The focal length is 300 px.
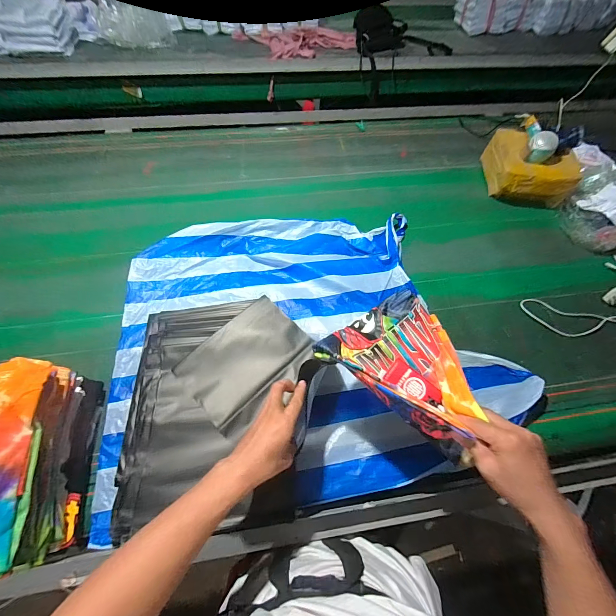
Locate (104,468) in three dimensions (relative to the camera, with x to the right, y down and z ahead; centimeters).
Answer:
(-36.0, 28.5, 53.9)

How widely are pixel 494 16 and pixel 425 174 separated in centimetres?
134.8

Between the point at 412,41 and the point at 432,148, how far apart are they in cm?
87.5

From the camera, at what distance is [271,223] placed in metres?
0.801

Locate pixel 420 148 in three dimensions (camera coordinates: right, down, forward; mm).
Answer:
(396, -562, 1075)

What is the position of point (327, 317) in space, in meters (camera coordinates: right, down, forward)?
(0.046, 0.023, 0.713)

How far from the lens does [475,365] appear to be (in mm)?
644

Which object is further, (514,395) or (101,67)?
(101,67)

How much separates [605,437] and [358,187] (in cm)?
86.1

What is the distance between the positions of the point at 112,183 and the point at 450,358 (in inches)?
42.84

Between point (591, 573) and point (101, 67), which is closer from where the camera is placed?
point (591, 573)

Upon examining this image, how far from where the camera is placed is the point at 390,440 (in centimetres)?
56.3

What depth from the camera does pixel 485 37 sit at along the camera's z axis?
1.654 m

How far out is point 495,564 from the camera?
3.539 ft

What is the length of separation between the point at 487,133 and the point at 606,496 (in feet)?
5.167

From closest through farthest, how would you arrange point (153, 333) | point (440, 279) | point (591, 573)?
point (591, 573), point (153, 333), point (440, 279)

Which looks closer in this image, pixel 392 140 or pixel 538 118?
pixel 538 118

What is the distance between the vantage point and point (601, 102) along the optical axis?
44.72 inches

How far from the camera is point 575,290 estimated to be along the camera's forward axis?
2.528 feet

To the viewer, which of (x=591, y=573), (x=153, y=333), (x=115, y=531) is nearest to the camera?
(x=591, y=573)

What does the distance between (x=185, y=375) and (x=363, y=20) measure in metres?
1.803

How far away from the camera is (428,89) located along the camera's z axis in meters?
1.482

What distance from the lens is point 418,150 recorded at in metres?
1.071
